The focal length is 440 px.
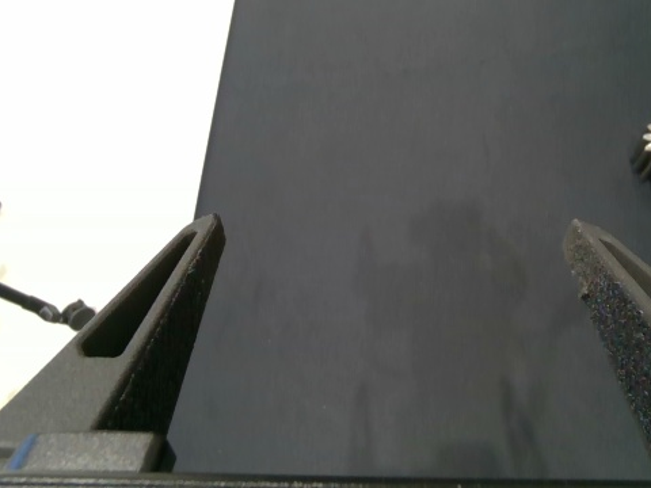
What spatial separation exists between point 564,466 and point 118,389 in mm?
311

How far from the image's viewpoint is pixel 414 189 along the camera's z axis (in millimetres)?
388

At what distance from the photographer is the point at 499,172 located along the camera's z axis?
0.37 m

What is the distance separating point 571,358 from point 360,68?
337mm

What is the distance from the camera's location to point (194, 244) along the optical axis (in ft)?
0.35

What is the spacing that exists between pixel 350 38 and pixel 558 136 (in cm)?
24.2

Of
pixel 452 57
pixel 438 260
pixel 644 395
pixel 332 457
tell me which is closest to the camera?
pixel 644 395

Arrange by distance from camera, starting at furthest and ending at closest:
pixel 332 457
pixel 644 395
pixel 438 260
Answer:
1. pixel 438 260
2. pixel 332 457
3. pixel 644 395

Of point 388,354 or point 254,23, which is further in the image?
point 254,23

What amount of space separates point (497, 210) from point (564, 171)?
0.07m

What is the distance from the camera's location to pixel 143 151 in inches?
19.86

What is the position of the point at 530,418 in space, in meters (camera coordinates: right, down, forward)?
(0.144, 0.122, 0.297)

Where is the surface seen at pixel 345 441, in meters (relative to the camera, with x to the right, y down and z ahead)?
(0.015, 0.148, 0.329)

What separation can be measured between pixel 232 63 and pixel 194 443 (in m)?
0.40

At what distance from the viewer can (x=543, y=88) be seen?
38.6cm

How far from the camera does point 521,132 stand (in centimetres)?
37.7

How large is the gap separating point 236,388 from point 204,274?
287mm

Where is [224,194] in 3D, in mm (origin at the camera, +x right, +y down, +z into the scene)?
(-99, -49, 447)

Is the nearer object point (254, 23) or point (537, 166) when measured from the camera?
point (537, 166)

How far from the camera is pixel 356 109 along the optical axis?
0.44 m

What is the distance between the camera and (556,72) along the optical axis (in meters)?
0.39

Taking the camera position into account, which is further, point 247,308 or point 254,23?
point 254,23

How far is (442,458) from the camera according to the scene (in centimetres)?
30.6
